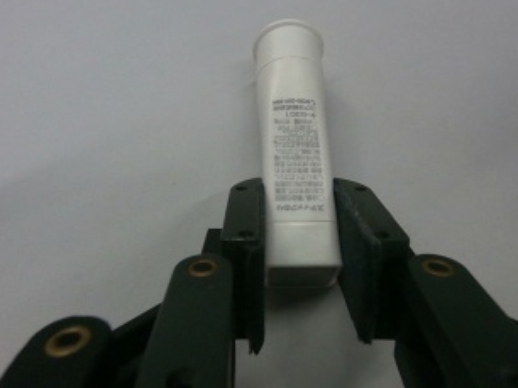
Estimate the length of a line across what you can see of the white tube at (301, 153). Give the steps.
Physical size ≈ 1.6 cm
Edge pixels: (263, 155), (329, 152)
Size in the image = √((329 - 263)² + (155 - 152)²) = 66 px
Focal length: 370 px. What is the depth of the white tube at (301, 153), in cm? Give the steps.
Depth = focal length · physical size / size in the image = 370 · 1.6 / 66 = 9.0 cm
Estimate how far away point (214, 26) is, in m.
0.175
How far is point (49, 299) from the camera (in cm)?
10.4
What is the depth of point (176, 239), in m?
0.115
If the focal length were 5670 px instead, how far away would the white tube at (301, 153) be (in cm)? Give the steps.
Depth = focal length · physical size / size in the image = 5670 · 1.6 / 66 = 137.5 cm
